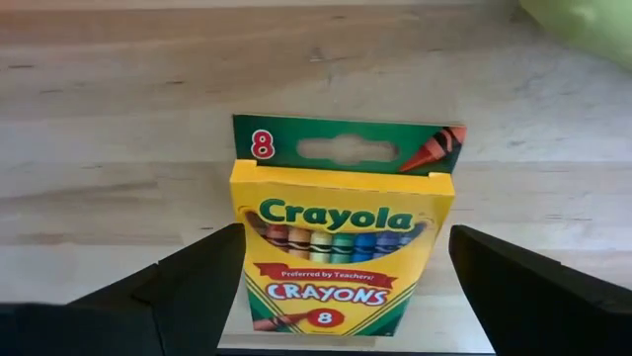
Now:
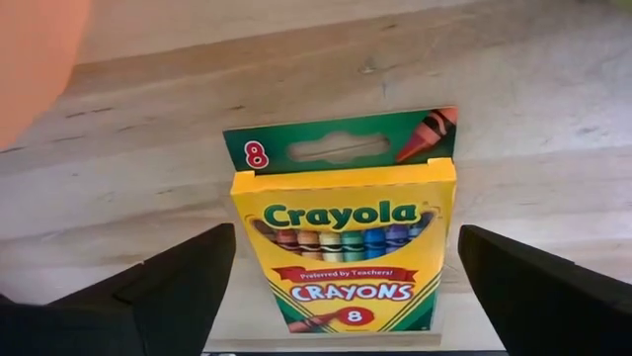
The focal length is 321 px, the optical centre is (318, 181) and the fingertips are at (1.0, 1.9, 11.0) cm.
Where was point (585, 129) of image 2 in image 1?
[514, 141]
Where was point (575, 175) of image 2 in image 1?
[504, 185]
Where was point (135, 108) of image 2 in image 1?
[63, 69]
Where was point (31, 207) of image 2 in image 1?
out of view
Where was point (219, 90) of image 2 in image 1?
[159, 61]
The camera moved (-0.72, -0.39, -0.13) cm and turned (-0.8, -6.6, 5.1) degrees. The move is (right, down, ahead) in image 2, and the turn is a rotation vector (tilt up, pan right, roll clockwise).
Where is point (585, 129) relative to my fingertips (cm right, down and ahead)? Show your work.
In image 1: (514, 141)
Lens distortion: small
With the camera's turn undone = (514, 141) rotated by (0.8, 6.6, -5.1) degrees = (564, 112)
Disparity in x = 564 − 585 = -21 px
Pixels from centre = 564 − 318 = 246 px
Depth = (focal length × move right − pixels from centre × move ahead) / disparity = (321 × (-0.72) − 246 × (-0.13)) / (-21) = (-231.12 − (-31.98)) / (-21) = -199.14 / (-21) = 9.5 cm
Right of the camera = (x − centre x) × depth / focal length = (585 − 318) × 9.5 / 321 = 7.9 cm
Down from the camera = (y − centre y) × depth / focal length = (129 − 181) × 9.5 / 321 = -1.5 cm
From the fingertips = (right, down, depth) − fingertips = (7.9, -1.5, 9.5) − (1.0, 1.9, 11.0) = (6.9, -3.4, -1.5) cm
Would closing now pinch that exact spot? no
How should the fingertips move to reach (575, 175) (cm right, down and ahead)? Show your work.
In image 1: (504, 185)
Lens distortion: small, but there's too little parallax to triangulate reliably
Depth ≈ 10.1 cm
Right of the camera = (x − centre x) × depth / focal length = (575 − 318) × 10.1 / 321 = 8.1 cm
Down from the camera = (y − centre y) × depth / focal length = (175 − 181) × 10.1 / 321 = -0.2 cm
From the fingertips = (right, down, depth) − fingertips = (8.1, -0.2, 10.1) − (1.0, 1.9, 11.0) = (7.1, -2.1, -0.9) cm
Would closing now pinch that exact spot? no
